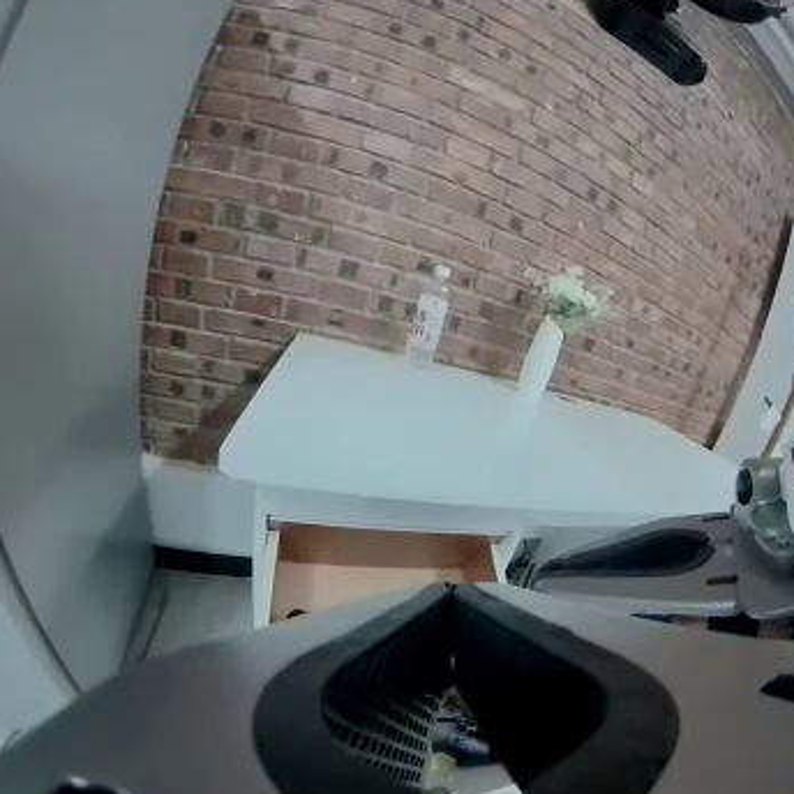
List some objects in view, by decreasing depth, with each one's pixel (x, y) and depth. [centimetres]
- white vase: [536, 372]; 82.0 cm
- white flower bouquet: [571, 303]; 74.1 cm
- clear plastic bottle: [432, 305]; 70.7 cm
- wooden drawer: [317, 568]; 42.8 cm
- white cabinet: [370, 458]; 33.2 cm

